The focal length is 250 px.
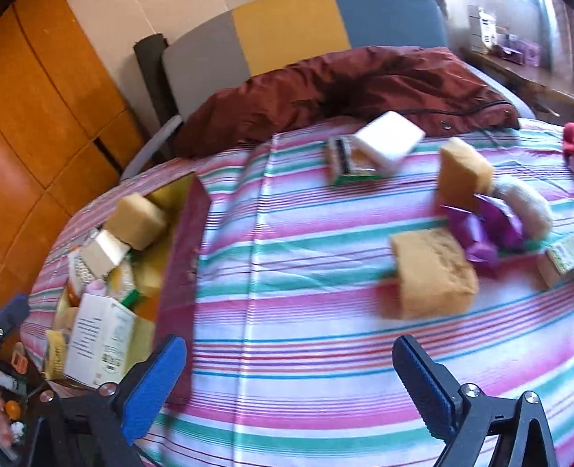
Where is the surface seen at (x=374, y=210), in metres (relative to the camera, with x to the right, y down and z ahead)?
(0.091, -0.025, 0.249)

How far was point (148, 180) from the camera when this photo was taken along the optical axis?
0.515m

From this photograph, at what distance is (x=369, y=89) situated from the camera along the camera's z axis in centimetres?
33.7

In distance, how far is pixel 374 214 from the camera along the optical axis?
0.245m

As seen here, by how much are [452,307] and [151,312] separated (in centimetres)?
30.3

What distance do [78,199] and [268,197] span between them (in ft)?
3.702

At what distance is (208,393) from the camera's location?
167 mm

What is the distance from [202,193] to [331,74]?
10.94 inches

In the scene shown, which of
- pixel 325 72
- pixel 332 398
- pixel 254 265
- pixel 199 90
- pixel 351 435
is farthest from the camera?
pixel 199 90

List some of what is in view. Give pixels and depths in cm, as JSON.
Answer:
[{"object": "purple wrapper", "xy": [481, 230], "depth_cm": 15.8}, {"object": "white block", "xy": [388, 145], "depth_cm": 27.0}, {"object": "striped bed cover", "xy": [310, 343], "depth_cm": 17.7}]

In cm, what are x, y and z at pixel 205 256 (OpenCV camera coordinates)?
(-9.5, 2.6, 28.1)

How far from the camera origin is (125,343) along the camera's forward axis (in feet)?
0.678

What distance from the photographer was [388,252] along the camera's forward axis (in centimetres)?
21.1

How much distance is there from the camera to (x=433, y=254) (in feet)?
0.534

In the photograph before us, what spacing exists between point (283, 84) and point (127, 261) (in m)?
0.356

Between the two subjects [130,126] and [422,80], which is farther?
[130,126]

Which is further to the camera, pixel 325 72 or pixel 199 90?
pixel 199 90

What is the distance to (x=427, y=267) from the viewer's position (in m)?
0.156
